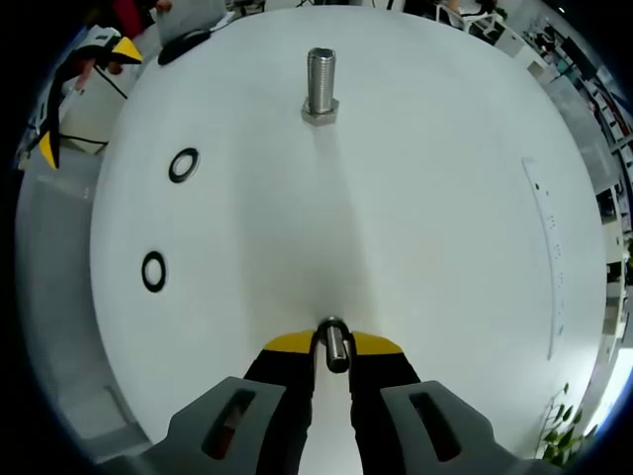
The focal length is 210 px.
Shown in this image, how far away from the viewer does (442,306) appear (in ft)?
0.448

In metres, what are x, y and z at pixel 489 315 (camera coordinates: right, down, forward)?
(0.146, 0.065, 0.136)

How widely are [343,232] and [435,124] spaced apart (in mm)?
148

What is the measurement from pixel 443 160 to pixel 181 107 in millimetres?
281

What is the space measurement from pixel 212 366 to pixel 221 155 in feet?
0.558

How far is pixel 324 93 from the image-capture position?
0.415 ft

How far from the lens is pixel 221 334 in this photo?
12.9cm

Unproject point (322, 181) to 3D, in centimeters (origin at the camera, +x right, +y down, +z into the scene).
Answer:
(-0.1, -4.4, 14.8)

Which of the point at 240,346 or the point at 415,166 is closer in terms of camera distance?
the point at 240,346

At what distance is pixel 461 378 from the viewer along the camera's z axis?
12.6 cm

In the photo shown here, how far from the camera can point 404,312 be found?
136mm

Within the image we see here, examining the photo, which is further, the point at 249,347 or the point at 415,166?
the point at 415,166

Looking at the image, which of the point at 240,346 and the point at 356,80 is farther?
the point at 356,80

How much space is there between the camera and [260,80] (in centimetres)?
16.6

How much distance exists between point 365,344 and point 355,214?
0.288ft

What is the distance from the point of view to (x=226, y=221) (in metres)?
0.142

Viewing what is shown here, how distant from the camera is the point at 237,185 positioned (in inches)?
5.76

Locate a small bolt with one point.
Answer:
(335, 346)
